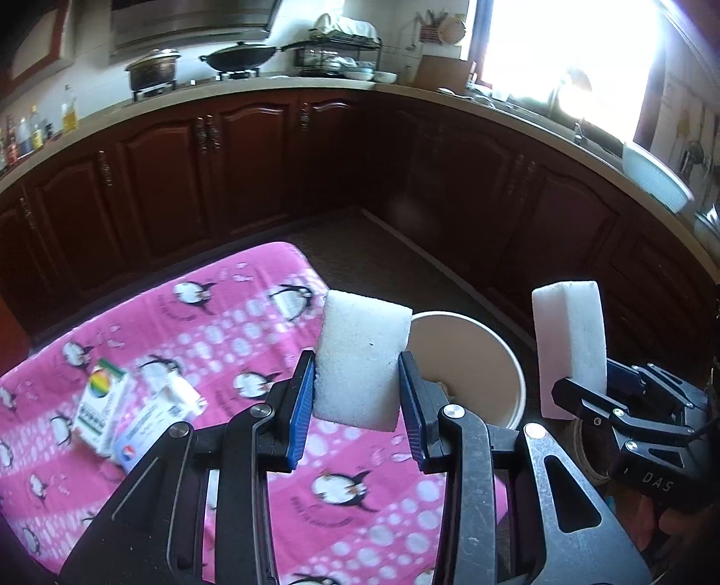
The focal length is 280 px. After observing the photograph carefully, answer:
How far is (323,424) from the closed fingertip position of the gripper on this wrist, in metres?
0.161

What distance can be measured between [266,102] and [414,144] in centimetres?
66.6

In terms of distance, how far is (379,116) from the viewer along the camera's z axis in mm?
1160

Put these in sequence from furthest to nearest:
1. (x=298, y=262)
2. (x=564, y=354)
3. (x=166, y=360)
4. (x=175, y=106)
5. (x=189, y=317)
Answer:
(x=175, y=106), (x=298, y=262), (x=189, y=317), (x=166, y=360), (x=564, y=354)

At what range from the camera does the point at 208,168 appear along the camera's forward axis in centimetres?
91.4

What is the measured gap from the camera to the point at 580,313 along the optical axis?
5.02 inches

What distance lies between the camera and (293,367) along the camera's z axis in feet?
0.973

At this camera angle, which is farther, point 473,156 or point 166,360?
point 473,156

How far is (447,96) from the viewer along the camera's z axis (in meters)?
0.837

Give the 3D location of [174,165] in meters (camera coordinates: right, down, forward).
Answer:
(-0.691, -0.490, 0.811)

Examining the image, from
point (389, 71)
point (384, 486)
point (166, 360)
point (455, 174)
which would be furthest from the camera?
point (389, 71)

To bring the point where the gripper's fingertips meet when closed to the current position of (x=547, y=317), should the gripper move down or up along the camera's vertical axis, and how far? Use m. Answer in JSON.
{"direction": "up", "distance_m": 0.020}

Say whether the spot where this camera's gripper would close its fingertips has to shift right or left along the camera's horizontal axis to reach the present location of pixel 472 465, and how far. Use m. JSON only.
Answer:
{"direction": "right", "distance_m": 0.029}

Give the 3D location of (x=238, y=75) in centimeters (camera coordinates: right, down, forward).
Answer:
(-54.9, -102.4, 91.0)

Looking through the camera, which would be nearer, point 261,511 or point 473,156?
point 261,511

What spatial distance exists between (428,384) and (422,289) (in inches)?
46.32

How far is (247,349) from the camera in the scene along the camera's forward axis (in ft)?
0.993

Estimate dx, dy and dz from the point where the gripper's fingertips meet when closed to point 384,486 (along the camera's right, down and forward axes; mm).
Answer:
(27, 145, 83)

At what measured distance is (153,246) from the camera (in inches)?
37.13

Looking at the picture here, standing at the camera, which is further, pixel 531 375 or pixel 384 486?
pixel 531 375

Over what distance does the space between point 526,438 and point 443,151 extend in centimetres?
117.9

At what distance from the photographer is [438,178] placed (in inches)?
42.89

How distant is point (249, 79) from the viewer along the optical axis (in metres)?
0.759

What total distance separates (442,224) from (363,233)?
1.524 ft

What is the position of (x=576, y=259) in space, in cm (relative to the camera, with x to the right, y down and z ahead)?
(75.8, -11.7, 72.5)

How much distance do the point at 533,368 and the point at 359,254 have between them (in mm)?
972

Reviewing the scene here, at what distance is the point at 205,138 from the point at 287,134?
0.362m
